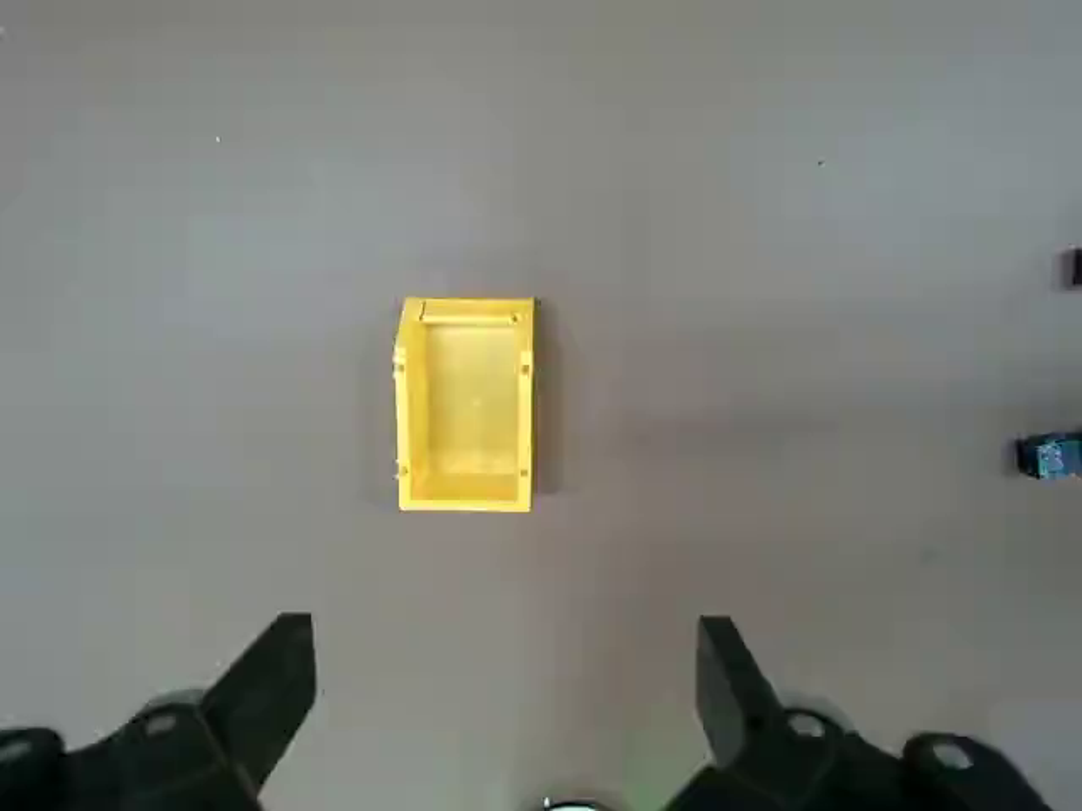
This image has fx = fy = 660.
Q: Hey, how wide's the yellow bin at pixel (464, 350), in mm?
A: 114 mm
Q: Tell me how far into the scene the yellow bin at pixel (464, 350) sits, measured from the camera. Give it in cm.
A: 61.1 cm
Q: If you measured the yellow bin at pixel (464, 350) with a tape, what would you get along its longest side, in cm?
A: 18.3 cm
